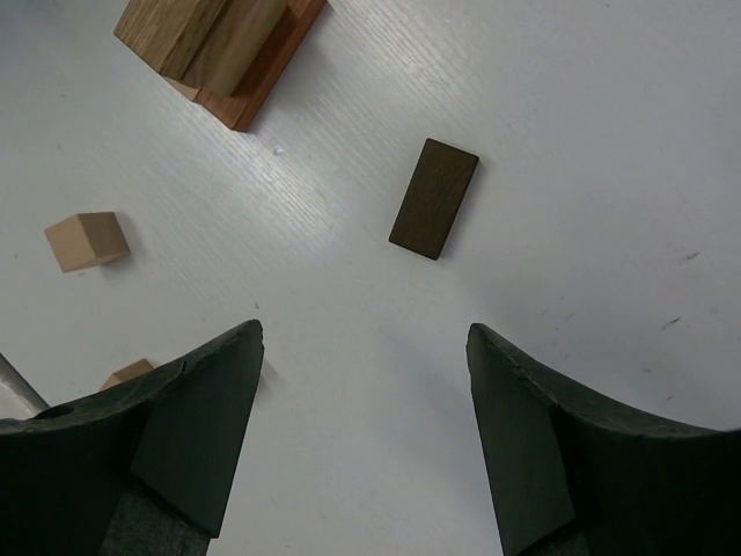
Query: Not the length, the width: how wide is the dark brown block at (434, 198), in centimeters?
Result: Probably around 2.9 cm.
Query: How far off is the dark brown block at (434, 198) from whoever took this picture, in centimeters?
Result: Looks like 24.4 cm.
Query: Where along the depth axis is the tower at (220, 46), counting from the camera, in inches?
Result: About 8.6 in.
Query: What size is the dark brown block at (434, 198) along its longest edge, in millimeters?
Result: It comes to about 59 mm.
